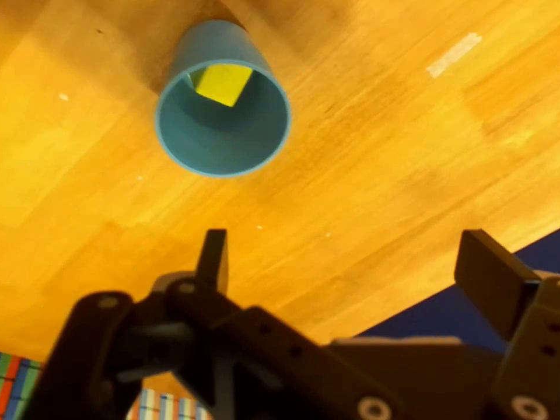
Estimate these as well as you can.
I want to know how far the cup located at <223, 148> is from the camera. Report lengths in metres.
0.248

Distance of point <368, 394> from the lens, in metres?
0.071

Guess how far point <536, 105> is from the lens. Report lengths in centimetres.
36.5

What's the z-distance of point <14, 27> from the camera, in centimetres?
26.0

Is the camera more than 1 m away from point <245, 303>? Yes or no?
No.

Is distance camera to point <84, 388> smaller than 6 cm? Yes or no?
No.

